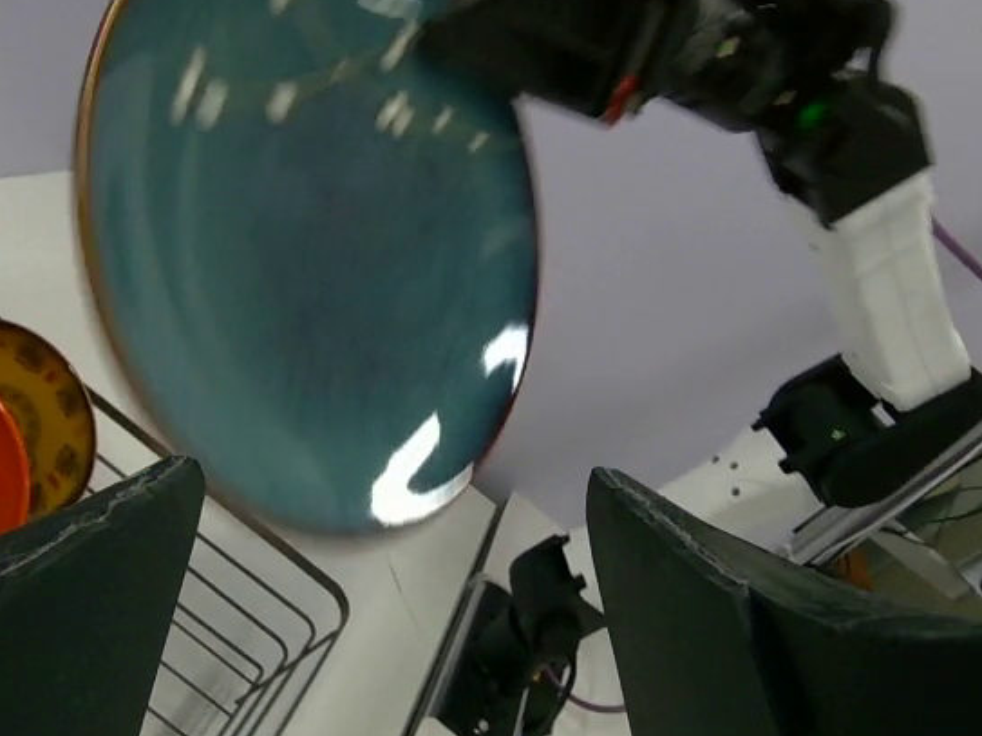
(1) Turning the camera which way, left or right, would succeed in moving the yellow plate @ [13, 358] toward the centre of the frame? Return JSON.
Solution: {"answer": "left"}
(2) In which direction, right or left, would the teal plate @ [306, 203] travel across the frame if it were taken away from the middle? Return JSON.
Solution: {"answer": "left"}
